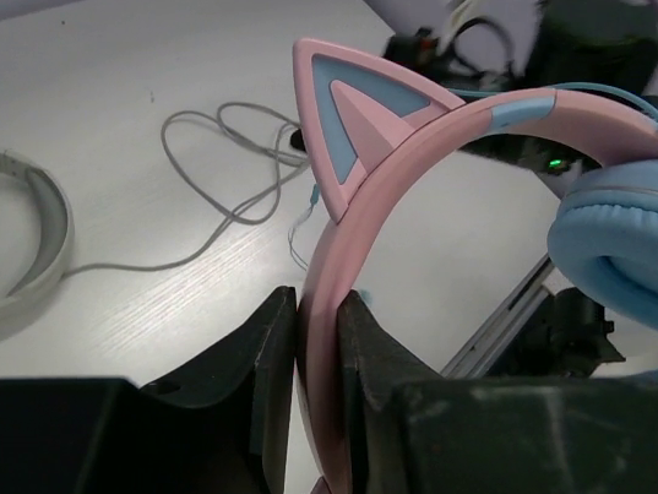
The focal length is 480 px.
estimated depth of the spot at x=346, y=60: 13.8 centimetres.
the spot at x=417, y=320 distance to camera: 60.4 centimetres.
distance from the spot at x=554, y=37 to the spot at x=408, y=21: 63.1 centimetres.
